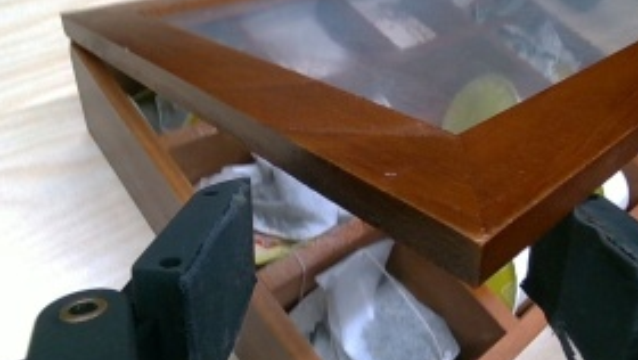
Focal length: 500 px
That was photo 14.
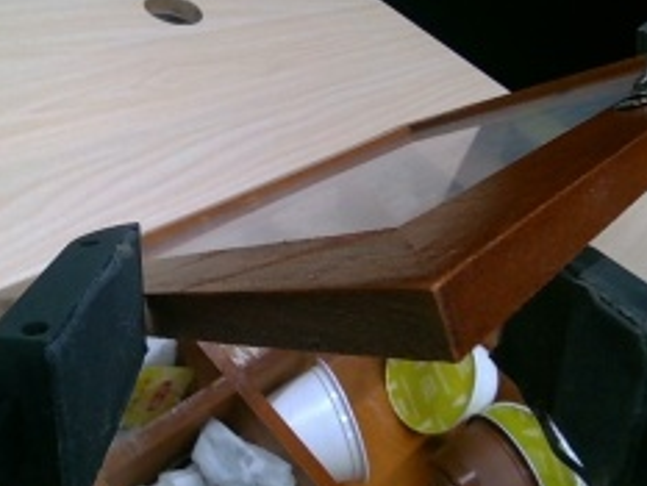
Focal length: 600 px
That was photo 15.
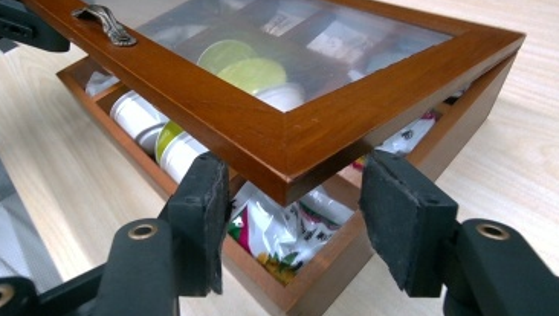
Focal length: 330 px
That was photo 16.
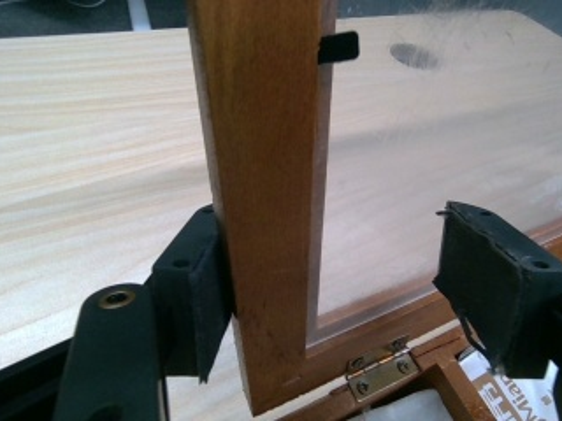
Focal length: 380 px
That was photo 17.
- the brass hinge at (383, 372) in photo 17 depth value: 4.7 inches
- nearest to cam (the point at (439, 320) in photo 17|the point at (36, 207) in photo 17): The point at (439, 320) in photo 17
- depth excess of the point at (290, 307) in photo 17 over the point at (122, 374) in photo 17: 1.2 inches
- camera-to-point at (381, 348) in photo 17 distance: 4.9 inches
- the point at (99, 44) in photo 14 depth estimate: 7.4 inches
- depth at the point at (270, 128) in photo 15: 16.9 inches
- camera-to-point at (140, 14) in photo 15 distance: 18.7 inches
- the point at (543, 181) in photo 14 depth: 2.9 inches
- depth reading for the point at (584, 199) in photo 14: 3.1 inches
